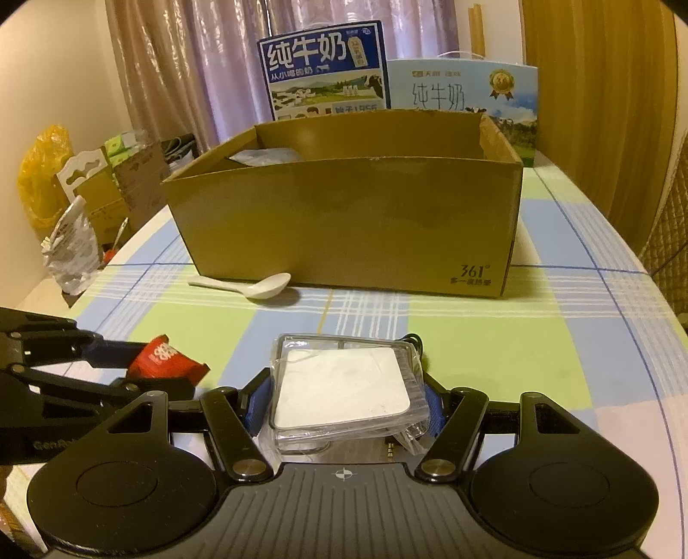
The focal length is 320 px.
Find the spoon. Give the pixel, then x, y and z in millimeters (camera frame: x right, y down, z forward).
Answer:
(250, 288), at (-95, -9, 327)

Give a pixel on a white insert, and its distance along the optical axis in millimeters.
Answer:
[344,387], 120 millimeters

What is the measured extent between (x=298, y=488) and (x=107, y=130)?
87.52 inches

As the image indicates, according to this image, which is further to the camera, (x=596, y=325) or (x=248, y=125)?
(x=248, y=125)

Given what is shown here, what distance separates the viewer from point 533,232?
0.35 meters

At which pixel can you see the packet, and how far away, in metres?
[166,359], 0.179 metres

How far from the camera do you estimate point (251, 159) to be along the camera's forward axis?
318mm

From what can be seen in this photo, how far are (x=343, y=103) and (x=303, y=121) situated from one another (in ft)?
0.50

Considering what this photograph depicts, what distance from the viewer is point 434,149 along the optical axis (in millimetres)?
386

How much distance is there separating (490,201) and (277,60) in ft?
1.62

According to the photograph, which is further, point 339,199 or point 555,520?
point 339,199

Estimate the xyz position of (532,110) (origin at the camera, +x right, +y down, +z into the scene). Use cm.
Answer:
(34.0, -33.2, 42.9)

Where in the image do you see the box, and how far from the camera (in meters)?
(344, 228), 0.266 meters

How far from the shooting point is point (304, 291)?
1.064 ft

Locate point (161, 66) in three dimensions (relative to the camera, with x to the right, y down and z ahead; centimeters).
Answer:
(-100.8, -128.6, 124.4)

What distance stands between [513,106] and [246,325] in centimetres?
55.3

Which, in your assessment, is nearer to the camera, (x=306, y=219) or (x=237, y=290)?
(x=306, y=219)

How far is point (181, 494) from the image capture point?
0.04 meters

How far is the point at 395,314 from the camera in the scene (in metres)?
0.28

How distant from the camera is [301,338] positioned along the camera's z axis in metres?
0.15

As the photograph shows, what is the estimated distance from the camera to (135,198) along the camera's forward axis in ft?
3.42
